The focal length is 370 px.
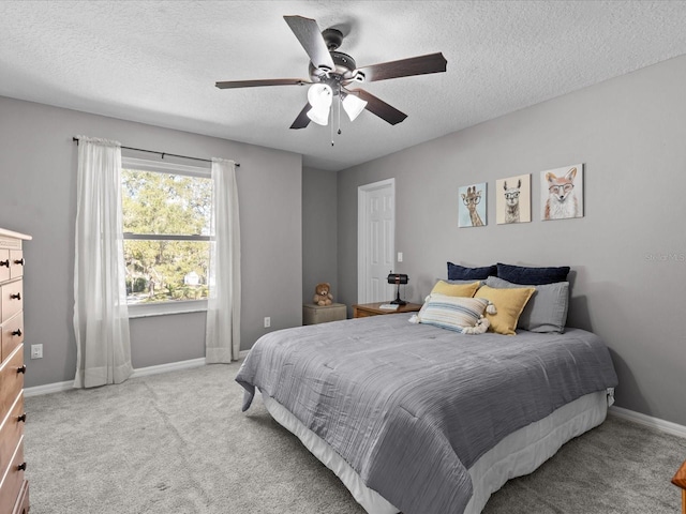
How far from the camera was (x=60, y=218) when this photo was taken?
10.8ft

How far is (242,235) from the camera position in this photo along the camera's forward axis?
4305mm

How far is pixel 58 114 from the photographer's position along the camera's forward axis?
3.28m

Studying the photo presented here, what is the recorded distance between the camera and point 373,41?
2271mm

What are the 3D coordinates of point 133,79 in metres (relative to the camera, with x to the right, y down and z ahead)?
(-1.58, -1.34, 2.77)

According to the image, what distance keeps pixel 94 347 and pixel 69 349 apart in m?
0.21

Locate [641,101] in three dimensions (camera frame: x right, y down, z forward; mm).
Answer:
(2117, -1106, 2607)

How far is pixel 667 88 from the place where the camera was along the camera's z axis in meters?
2.50

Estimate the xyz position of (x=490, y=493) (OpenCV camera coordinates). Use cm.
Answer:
(69, 110, 172)

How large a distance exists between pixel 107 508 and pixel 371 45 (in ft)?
9.49

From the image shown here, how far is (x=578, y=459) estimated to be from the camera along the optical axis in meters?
2.11

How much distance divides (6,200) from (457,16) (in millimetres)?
3691

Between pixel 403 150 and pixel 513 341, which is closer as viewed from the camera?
pixel 513 341

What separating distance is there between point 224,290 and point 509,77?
336 cm

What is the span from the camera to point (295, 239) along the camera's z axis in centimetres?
473

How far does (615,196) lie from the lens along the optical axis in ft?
8.99

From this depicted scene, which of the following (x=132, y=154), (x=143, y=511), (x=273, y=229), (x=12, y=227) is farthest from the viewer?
(x=273, y=229)

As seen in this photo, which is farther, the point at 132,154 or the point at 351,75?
the point at 132,154

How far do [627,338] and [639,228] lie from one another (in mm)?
804

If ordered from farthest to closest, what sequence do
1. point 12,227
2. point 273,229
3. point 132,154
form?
1. point 273,229
2. point 132,154
3. point 12,227

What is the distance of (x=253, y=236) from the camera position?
14.4ft

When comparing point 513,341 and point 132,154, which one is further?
point 132,154

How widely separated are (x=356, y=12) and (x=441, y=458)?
222cm
